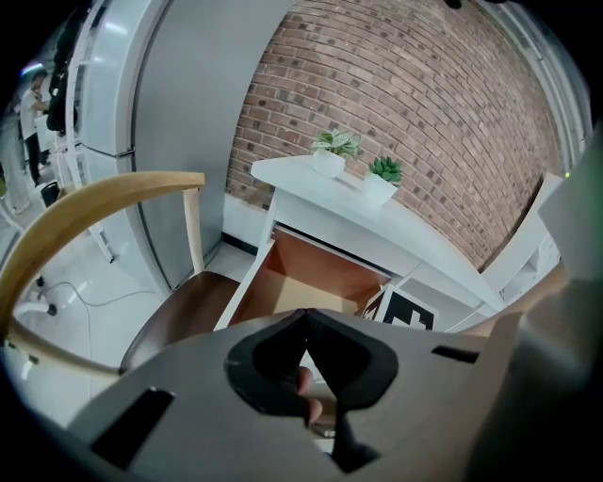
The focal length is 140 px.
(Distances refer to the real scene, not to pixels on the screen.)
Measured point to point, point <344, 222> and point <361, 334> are 18.5 centimetres apart.
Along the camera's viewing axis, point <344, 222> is 22.5 centimetres out.
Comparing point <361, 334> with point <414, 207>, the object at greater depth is point <414, 207>.
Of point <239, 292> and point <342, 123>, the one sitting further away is point <342, 123>.
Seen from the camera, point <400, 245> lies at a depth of 16.3 centimetres.
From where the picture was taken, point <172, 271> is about 52.1 centimetres away.
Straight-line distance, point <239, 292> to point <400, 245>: 22.9 centimetres.
